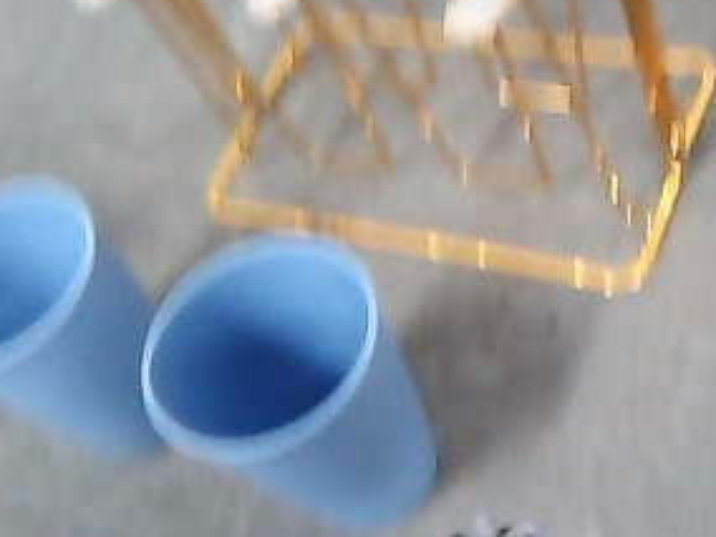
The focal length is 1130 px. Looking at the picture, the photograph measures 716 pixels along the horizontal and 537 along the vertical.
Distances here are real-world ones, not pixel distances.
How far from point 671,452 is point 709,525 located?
0.032 metres

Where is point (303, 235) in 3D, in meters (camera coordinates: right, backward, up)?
(-0.025, -0.542, 0.015)

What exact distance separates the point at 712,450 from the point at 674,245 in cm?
9.4

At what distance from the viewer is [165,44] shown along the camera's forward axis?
655 mm

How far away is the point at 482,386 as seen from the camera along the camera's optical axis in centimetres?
46.1

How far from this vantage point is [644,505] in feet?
1.338

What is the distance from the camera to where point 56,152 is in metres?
0.635

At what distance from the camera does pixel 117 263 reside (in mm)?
465

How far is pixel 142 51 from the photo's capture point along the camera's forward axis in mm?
657

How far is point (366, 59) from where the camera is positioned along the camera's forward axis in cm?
59.1

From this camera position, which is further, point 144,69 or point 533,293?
point 144,69

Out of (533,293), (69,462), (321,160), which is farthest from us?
(321,160)

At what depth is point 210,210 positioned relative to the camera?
572 millimetres

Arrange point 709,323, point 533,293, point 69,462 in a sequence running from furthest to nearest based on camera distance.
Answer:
point 69,462 → point 533,293 → point 709,323

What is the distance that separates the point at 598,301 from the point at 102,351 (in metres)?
0.198

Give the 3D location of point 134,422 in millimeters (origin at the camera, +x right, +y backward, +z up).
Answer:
(-92, -487, -65)

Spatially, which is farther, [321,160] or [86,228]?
[321,160]

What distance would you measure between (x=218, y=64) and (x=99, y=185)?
8.8cm

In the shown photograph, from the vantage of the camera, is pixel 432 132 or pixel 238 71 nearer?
pixel 432 132

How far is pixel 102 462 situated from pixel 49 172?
0.185 metres

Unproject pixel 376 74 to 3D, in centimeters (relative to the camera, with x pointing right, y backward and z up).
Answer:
(1.0, -58.2, 9.7)

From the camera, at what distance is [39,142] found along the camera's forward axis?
643 millimetres

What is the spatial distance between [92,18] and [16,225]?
0.243m
